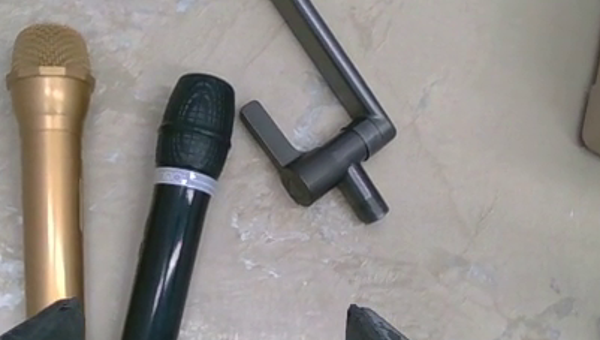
(1) Need depth of pixel (38, 247) from the camera.
Solution: The depth is 336 millimetres.
(2) distance from camera to pixel (335, 294)?
Solution: About 429 millimetres from the camera.
(3) Tell me how far into the scene pixel (304, 307) sits, measured from the camera.
Solution: I'd estimate 418 millimetres.
(4) how far past pixel (56, 274) is pixel (359, 122), depth-wise
Solution: The gap is 106 millimetres.
(5) Let me check the distance from pixel (575, 331) to pixel (38, 247).
Solution: Looks like 393 millimetres.
(6) What's the camera depth reading for pixel (575, 331)?
Solution: Roughly 496 millimetres from the viewpoint.
(7) If I'm looking through this camera, how far away is pixel (496, 17)?
Solution: The depth is 536 millimetres.
(8) how far between pixel (496, 17) and pixel (304, 307)
Solution: roughly 286 millimetres
